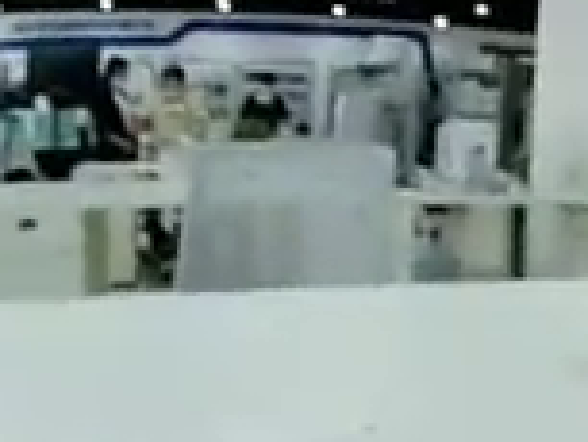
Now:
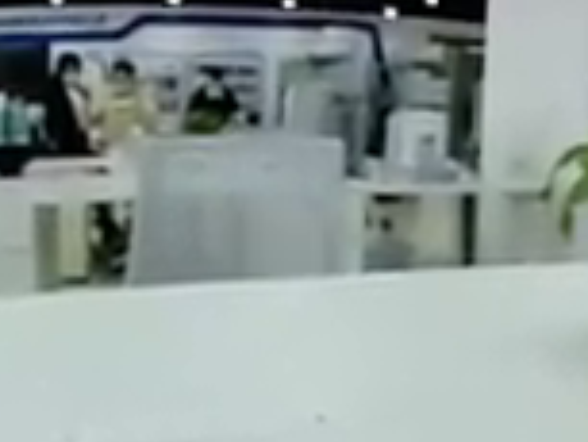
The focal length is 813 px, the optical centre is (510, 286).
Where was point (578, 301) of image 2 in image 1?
out of view
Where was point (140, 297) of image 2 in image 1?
[188, 304]
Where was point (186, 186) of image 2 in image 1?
[235, 193]
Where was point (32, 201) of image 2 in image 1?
[80, 205]
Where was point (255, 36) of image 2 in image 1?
[305, 43]
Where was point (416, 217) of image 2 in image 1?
[466, 227]
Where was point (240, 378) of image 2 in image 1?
[290, 387]
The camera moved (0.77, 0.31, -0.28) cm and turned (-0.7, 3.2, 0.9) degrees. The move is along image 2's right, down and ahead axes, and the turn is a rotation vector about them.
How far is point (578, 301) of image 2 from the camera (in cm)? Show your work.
In image 1: out of view, so can't triangulate
Depth by eye ≈ 109.5 cm
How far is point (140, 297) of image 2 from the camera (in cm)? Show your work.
In image 1: (188, 304)
Lens distortion: too large to triangulate
Depth by eye ≈ 100.8 cm
